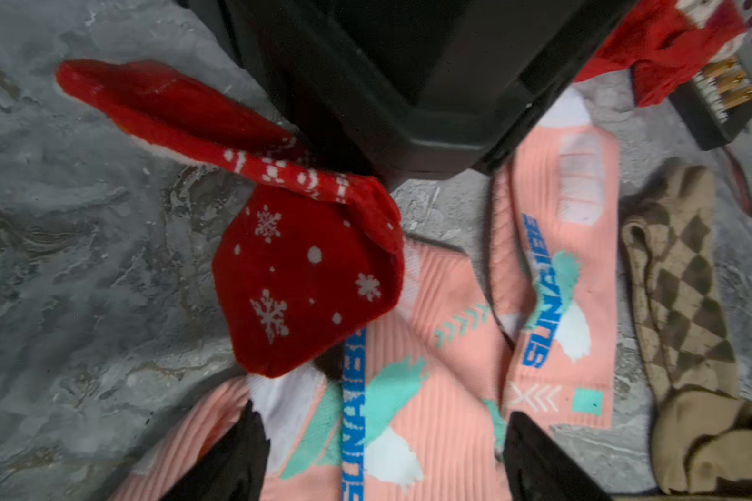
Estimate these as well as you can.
the black toolbox @ (414, 74) is the destination; in depth from the camera, the red snowflake sock @ (310, 253) goes closer
Compared with the red snowflake sock @ (310, 253), the jaws are further to the right in the image.
In image terms, the vertical direction the black toolbox @ (414, 74) must move to reach the red snowflake sock @ (310, 253) is down.
